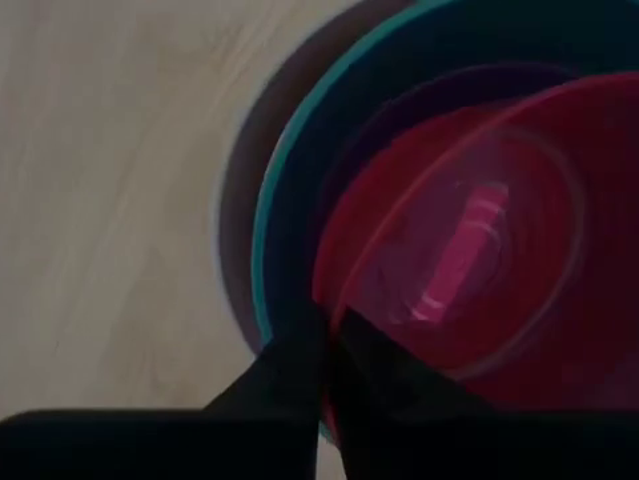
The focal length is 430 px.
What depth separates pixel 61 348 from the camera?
0.21 metres

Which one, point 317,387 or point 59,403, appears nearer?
point 317,387

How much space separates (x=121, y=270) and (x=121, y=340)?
3.8 cm

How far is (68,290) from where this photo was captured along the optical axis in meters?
0.21

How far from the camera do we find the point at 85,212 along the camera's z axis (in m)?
0.20

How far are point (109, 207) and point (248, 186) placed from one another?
68 millimetres

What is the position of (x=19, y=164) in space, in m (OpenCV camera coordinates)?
(-0.141, -0.035, 0.191)

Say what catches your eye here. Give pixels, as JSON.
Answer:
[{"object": "pink bowl", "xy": [485, 254]}]

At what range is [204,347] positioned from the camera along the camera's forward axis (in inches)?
8.58

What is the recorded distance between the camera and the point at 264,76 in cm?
19.4

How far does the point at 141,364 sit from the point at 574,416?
0.720ft

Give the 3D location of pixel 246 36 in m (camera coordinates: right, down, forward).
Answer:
(-0.032, -0.090, 0.190)

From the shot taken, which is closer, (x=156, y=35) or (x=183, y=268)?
(x=156, y=35)

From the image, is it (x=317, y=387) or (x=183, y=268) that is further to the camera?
(x=183, y=268)

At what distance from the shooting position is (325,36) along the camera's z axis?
0.19m

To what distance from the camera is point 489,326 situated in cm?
15.5

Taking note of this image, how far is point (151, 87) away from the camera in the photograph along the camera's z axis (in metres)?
0.19

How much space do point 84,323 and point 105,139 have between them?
0.09 meters
